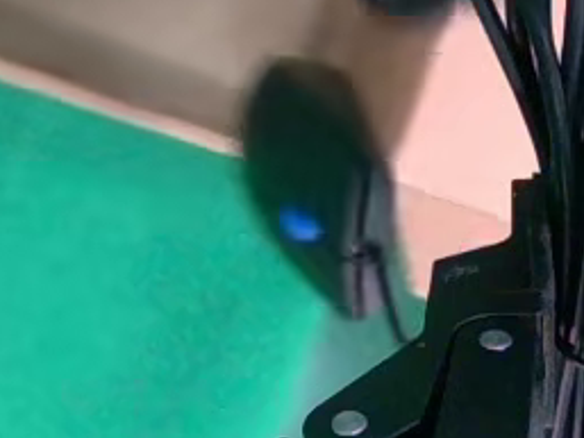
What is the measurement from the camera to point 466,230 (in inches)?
19.54

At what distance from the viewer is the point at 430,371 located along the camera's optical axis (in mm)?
111

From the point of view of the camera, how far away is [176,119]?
44.2 cm

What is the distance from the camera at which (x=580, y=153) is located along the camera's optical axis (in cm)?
13.8

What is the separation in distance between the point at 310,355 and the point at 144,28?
17.1 centimetres

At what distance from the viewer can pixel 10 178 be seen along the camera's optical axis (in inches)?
16.73

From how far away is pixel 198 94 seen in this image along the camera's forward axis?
17.54 inches

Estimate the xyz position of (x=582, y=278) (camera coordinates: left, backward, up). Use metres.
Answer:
(-0.041, -0.137, -0.009)

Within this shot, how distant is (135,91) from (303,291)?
121 mm

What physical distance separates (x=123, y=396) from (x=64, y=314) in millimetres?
46

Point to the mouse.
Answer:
(319, 187)

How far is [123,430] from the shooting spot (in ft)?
1.52

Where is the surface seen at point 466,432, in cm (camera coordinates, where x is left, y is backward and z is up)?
(-1.7, -9.7, -2.1)

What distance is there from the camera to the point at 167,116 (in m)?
0.44

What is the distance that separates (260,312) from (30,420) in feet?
0.34
